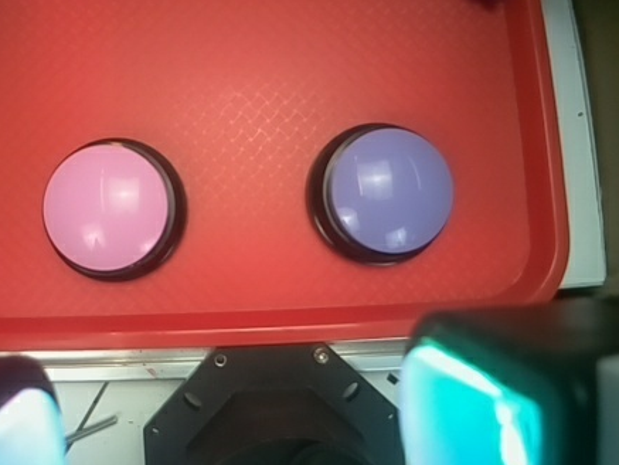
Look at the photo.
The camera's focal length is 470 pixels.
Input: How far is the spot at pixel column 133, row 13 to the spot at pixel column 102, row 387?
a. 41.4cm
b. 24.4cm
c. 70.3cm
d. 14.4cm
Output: b.
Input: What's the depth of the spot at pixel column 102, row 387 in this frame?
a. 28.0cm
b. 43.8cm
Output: a.
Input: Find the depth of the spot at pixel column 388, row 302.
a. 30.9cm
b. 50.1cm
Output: a.
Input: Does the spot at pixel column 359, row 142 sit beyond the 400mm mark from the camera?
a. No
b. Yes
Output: a.
